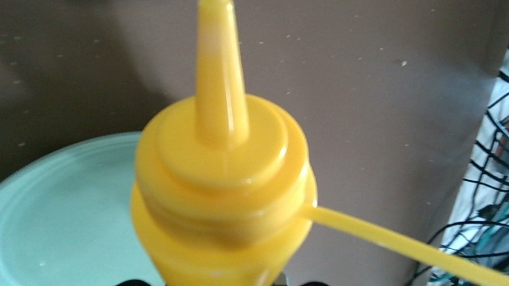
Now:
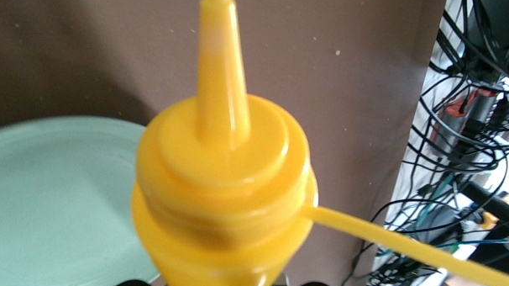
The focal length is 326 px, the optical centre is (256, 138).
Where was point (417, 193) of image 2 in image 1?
[478, 215]
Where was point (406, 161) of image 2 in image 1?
[467, 179]
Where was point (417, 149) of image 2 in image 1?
[481, 165]
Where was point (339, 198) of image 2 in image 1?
[394, 218]
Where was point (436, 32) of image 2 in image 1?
[508, 39]
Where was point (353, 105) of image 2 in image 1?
[414, 119]
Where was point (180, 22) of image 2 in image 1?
[249, 33]
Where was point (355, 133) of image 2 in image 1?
[415, 149]
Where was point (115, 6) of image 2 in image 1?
[188, 18]
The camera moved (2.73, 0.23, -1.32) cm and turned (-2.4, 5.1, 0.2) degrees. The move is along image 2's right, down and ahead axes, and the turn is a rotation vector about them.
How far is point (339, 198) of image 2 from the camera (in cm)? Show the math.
In image 1: (394, 218)
Lens distortion: small
Corrected for the turn = (394, 218) rotated by (2.4, -5.1, -0.2) degrees = (360, 201)
Shift in x = 360 − 339 = 21 px
Pixels from centre = 360 − 256 = 104 px
Depth = (focal length × move right − pixels from centre × move ahead) ÷ shift = (326 × 2.73 − 104 × (-1.32)) ÷ 21 = (889.98 − (-137.28)) ÷ 21 = 1027.26 ÷ 21 = 48.9 cm
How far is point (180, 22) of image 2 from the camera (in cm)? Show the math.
In image 1: (249, 33)
Lens distortion: small
Corrected for the turn = (249, 33) rotated by (2.4, -5.1, -0.2) degrees = (219, 17)
Shift in x = 219 − 180 = 39 px
Pixels from centre = 219 − 256 = -37 px
Depth = (focal length × move right − pixels from centre × move ahead) ÷ shift = (326 × 2.73 − (-37) × (-1.32)) ÷ 39 = (889.98 − 48.84) ÷ 39 = 841.14 ÷ 39 = 21.6 cm
